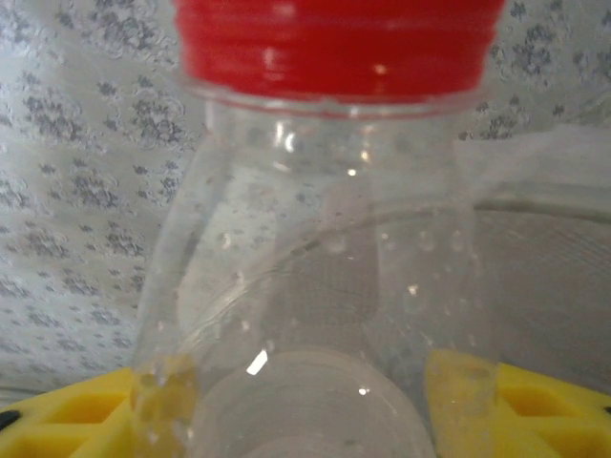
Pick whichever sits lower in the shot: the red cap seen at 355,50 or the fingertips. the fingertips
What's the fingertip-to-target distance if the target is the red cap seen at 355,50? 19.5 centimeters
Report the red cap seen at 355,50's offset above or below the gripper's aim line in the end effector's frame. up: 7.4 centimeters
